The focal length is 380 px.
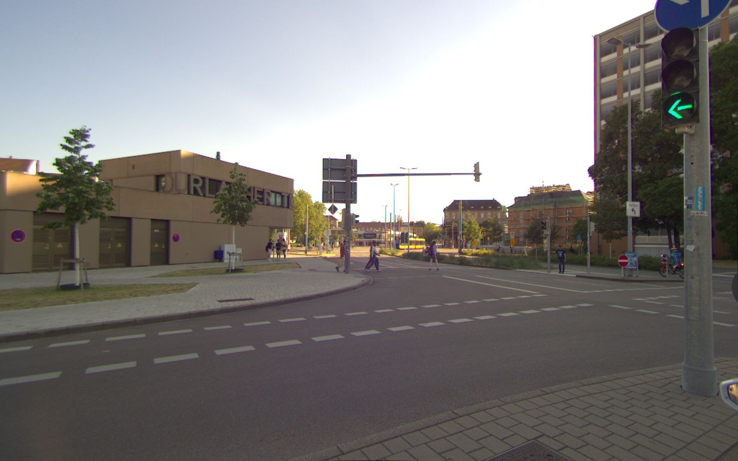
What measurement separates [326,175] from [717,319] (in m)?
16.9

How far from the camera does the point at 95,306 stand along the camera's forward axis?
27.7 feet

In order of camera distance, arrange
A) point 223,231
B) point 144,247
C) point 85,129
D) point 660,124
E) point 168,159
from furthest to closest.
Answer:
point 223,231
point 168,159
point 144,247
point 85,129
point 660,124

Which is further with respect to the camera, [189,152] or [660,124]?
[189,152]

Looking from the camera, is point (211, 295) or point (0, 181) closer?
point (211, 295)

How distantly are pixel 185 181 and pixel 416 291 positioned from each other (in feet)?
70.1

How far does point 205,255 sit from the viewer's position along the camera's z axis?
27778mm

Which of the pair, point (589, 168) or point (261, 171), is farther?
point (589, 168)

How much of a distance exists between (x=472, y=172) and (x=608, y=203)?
20466 mm

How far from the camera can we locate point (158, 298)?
9558mm

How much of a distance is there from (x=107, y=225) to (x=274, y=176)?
1522 centimetres

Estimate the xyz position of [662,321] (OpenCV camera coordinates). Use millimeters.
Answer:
(5442, 1589, 7090)

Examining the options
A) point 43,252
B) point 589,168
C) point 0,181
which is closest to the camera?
point 0,181

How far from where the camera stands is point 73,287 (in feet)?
43.4

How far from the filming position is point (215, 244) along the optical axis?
28555mm

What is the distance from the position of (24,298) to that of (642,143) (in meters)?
44.0

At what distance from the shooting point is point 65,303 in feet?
29.8

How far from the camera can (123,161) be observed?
27.9m

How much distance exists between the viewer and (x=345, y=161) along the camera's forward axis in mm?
20358

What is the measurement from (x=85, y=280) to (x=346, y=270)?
436 inches

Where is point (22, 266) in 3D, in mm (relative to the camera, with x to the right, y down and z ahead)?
(-16587, 1524, 17944)

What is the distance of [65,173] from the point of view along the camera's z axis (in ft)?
44.8

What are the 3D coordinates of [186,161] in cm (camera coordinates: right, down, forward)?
(-1286, -481, 2623)
